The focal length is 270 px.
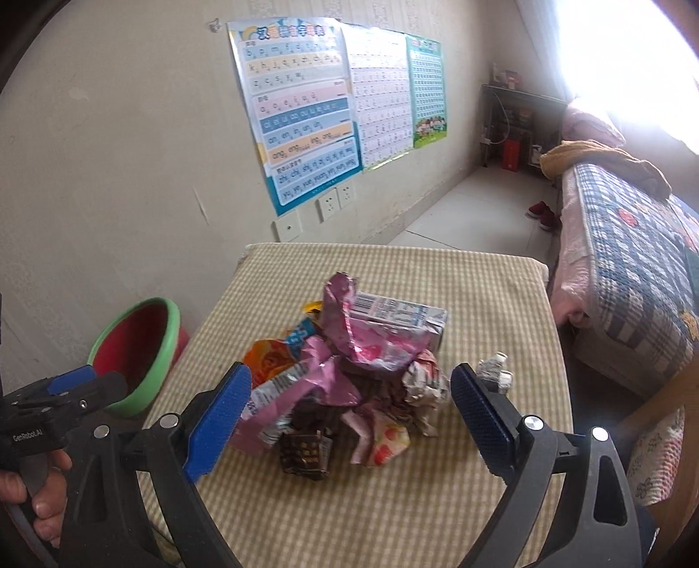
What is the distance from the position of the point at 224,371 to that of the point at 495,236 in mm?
1329

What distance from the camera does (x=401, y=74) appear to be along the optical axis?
86.9cm

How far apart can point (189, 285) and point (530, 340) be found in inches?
28.81

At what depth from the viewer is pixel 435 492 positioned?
0.191 m

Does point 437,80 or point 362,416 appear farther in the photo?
point 437,80

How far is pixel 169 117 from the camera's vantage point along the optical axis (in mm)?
404

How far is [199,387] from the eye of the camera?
1.012ft

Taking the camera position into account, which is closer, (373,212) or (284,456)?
(284,456)

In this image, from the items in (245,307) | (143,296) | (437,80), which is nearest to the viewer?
(245,307)

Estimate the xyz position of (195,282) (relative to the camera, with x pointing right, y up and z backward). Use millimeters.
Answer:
(-402, 8, -625)

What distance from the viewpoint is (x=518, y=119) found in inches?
65.04

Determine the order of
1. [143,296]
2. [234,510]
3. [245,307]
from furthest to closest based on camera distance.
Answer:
[143,296], [245,307], [234,510]

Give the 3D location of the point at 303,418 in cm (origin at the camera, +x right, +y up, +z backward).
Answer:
(-4.3, -12.5, -22.6)

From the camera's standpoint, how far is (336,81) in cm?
68.1

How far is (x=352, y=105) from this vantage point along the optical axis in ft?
2.547

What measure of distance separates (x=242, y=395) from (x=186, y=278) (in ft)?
2.058

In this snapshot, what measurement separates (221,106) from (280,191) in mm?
308

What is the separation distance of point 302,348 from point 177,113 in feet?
1.878

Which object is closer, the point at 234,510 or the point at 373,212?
the point at 234,510

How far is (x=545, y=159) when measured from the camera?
1.001 meters

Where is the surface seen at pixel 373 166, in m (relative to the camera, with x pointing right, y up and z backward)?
(0.093, 0.459, -0.987)

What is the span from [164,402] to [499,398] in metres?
0.404

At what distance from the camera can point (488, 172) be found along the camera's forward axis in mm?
1838
